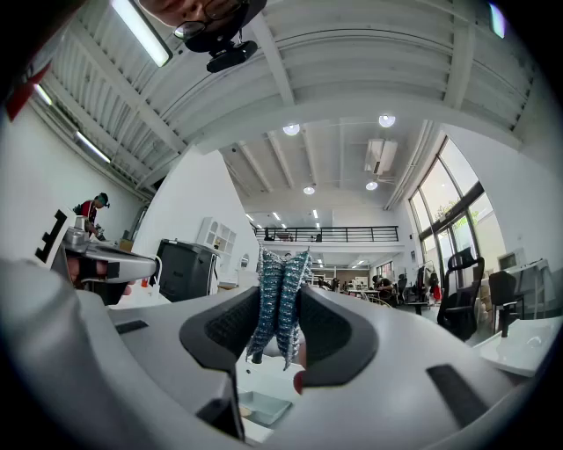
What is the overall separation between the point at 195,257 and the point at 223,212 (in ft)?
6.826

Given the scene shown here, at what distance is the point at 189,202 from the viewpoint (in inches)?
80.96

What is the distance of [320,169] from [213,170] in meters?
3.986

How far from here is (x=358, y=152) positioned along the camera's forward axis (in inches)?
153.38

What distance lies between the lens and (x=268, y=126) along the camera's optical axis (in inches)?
48.15

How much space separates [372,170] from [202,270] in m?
5.060

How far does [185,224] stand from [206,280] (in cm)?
131.4

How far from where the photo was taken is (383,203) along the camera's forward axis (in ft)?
15.786

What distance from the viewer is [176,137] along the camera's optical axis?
1.559m

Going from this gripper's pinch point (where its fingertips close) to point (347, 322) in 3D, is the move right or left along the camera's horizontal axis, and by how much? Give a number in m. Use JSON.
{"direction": "right", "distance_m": 0.041}

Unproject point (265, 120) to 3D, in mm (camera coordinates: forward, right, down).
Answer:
(1173, -168, -1070)

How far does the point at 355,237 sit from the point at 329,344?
18.707ft

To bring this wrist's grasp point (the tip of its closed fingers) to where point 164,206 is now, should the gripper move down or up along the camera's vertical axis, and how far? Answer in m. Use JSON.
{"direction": "up", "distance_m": 0.283}

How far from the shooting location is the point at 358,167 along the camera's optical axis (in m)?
4.388

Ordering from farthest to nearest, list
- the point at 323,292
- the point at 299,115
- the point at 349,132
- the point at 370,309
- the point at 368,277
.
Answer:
the point at 368,277 > the point at 349,132 > the point at 299,115 > the point at 323,292 > the point at 370,309

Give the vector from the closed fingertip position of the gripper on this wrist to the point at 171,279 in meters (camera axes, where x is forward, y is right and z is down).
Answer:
(0.921, -1.068, 0.489)

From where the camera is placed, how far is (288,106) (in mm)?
1036

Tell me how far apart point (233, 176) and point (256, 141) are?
207.7cm

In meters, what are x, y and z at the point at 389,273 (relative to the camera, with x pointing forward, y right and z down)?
(4.558, 4.543, 2.090)

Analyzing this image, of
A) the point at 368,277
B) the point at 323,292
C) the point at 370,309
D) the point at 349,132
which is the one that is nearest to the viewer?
the point at 370,309

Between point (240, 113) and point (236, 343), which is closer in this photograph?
point (236, 343)

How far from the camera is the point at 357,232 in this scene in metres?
4.967

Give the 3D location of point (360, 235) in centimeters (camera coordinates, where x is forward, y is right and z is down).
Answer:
(489.5, 314.7, 43.1)

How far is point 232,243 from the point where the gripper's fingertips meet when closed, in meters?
3.410

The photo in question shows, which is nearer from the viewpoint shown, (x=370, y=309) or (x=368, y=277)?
(x=370, y=309)

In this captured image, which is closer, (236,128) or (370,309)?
(370,309)

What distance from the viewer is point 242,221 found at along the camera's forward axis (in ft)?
12.529
